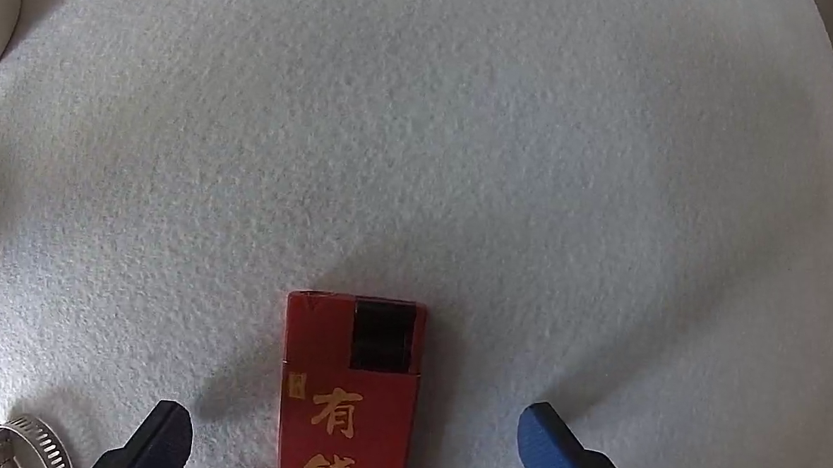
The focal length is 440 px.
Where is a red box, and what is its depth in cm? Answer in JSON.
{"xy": [350, 355], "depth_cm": 10.1}
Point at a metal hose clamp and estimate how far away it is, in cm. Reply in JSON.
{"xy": [29, 460], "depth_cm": 11.9}
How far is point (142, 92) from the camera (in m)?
0.10
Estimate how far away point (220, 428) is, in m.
0.12
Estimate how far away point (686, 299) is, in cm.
10.6
